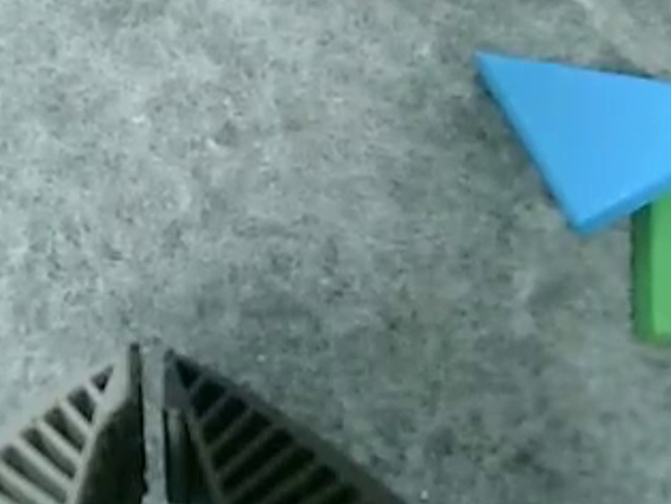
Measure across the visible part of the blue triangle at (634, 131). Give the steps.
True size: about 2.0 cm
Edges: (620, 216), (643, 77)
Apparent size = sqrt((643 - 620)^2 + (216 - 77)^2) = 141 px
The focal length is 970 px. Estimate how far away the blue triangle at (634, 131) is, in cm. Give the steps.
Depth = focal length * true size / apparent size = 970 * 2.0 / 141 = 13.8 cm
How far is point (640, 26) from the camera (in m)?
0.15
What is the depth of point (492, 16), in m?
0.15
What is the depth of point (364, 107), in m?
0.15
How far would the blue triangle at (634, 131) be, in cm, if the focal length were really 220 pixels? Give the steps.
Depth = focal length * true size / apparent size = 220 * 2.0 / 141 = 3.1 cm
